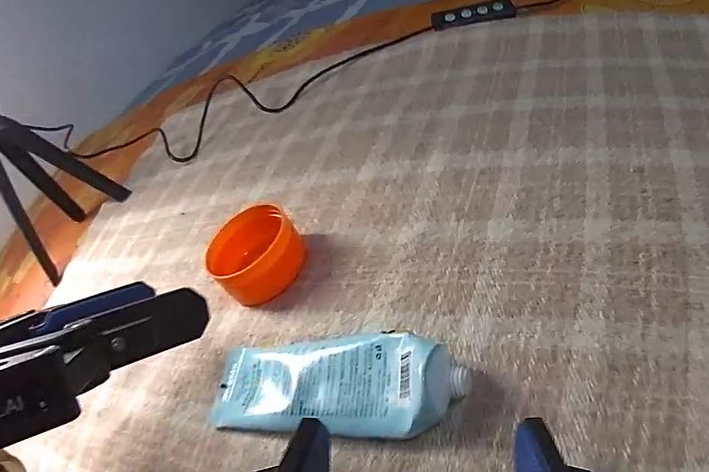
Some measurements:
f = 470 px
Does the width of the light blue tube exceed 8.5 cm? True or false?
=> false
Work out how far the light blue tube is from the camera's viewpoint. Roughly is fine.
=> Maybe 15 cm.
